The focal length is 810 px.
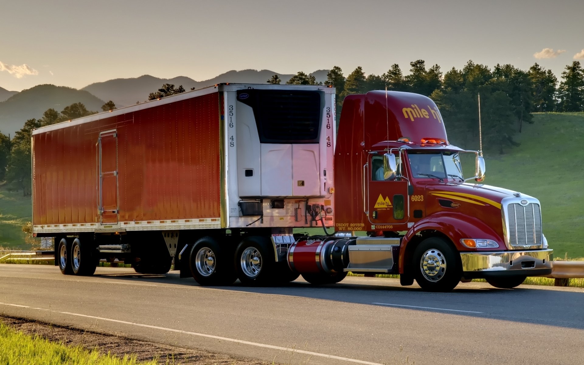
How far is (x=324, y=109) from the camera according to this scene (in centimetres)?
1881

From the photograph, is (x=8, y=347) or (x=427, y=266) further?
(x=427, y=266)

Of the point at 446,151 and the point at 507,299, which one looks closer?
the point at 507,299

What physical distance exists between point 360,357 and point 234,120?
10.2 metres

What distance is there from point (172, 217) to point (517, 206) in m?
8.43

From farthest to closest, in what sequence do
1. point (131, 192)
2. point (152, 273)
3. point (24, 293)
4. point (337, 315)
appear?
point (152, 273)
point (131, 192)
point (24, 293)
point (337, 315)

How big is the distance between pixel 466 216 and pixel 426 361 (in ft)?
24.5

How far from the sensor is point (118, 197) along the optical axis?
71.6 feet

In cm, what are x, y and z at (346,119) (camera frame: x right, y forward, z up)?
(120, 1764, 137)

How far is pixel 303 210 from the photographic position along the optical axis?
18609 mm

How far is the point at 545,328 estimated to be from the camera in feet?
33.6

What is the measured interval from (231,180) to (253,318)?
6391 mm

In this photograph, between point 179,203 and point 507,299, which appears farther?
point 179,203

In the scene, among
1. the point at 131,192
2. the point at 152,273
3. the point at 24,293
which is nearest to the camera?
the point at 24,293

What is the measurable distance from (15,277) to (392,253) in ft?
40.4

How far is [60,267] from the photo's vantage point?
2562cm

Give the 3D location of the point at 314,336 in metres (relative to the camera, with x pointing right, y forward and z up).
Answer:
(0.28, 10.08, -1.93)

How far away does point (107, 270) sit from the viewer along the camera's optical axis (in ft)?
92.5

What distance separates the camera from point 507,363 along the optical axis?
794 centimetres

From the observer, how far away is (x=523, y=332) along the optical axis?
991 cm

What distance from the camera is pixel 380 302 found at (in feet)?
44.9

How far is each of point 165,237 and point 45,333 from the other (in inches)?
380

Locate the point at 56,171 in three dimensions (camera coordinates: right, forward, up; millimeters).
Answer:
(-7411, 25312, 358)
